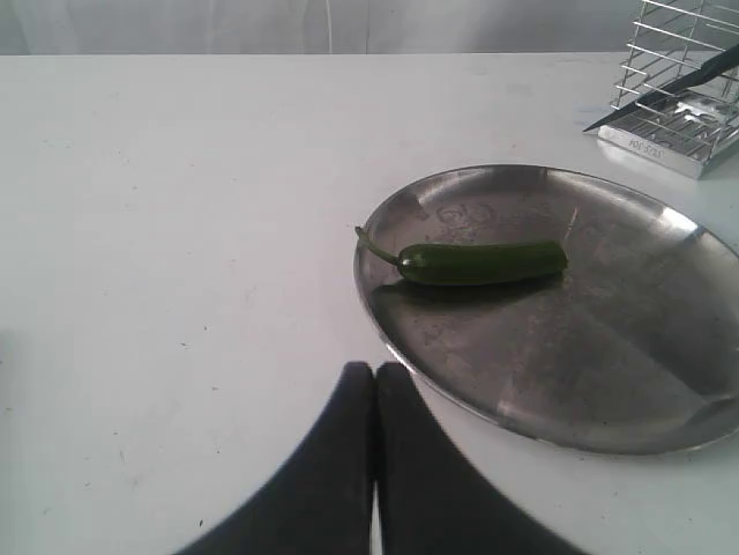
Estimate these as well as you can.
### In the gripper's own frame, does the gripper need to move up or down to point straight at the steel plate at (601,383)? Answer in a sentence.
In the gripper frame, the vertical direction toward the steel plate at (601,383) is down.

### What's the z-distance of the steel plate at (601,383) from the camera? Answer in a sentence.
Relative to the camera, the steel plate sits at a depth of 12.2 inches.

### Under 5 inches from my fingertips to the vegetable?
No.

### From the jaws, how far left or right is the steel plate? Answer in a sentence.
The side-to-side move that centers the gripper on the steel plate is 4.9 inches to the right.

